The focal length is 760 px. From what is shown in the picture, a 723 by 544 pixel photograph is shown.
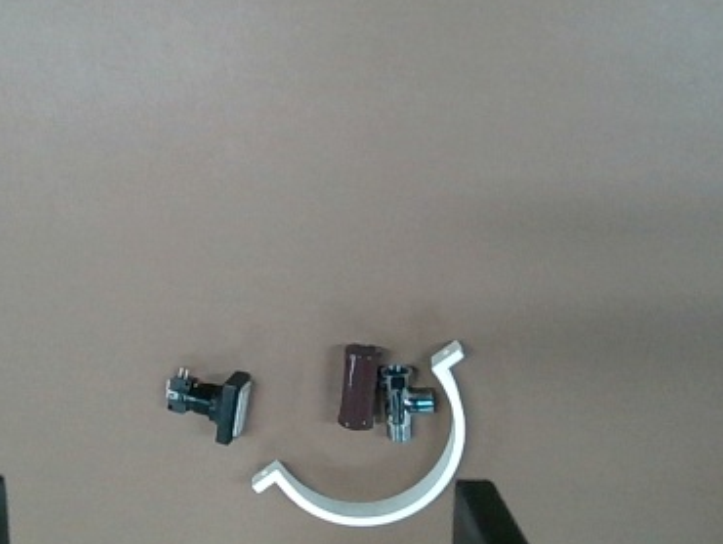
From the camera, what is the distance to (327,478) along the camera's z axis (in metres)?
0.63

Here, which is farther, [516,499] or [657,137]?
[516,499]

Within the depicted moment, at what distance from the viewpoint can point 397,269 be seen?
59.3 centimetres

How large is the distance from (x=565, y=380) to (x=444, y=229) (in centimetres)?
15.3

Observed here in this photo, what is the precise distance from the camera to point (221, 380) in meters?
0.61

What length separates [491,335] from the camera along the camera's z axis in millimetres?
605

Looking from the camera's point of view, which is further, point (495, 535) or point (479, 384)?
point (479, 384)

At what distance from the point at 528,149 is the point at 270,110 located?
19.5 centimetres

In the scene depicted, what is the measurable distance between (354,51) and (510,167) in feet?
0.47

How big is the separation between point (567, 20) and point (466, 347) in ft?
0.83

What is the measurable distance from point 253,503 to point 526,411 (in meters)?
0.23

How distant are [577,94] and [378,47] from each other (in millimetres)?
150

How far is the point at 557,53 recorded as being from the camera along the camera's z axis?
0.56 m

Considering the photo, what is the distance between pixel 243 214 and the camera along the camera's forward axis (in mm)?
581

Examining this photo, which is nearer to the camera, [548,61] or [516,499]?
[548,61]

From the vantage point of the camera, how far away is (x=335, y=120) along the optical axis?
1.863 ft

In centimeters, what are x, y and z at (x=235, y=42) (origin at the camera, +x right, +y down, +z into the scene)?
(-9.4, -17.2, 55.4)

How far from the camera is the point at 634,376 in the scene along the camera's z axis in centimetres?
61.4

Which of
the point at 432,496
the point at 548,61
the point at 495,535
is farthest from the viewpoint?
the point at 432,496

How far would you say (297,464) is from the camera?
62.5 cm

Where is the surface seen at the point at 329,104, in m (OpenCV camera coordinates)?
(-0.025, -0.126, 0.565)

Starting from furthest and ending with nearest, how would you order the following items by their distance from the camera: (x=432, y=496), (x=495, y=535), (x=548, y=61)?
(x=432, y=496) → (x=548, y=61) → (x=495, y=535)

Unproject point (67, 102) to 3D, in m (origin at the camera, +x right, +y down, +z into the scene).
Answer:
(-0.227, -0.131, 0.560)
